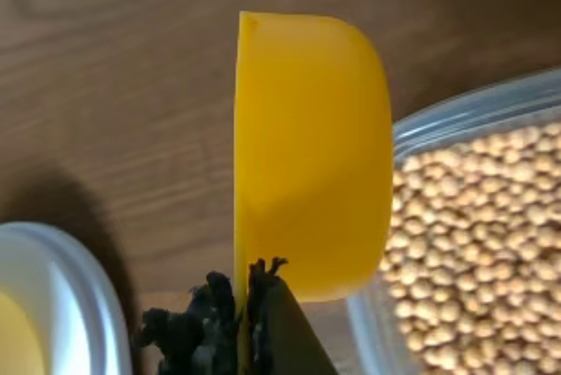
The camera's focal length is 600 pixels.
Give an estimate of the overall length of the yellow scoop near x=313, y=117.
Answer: 5.9 cm
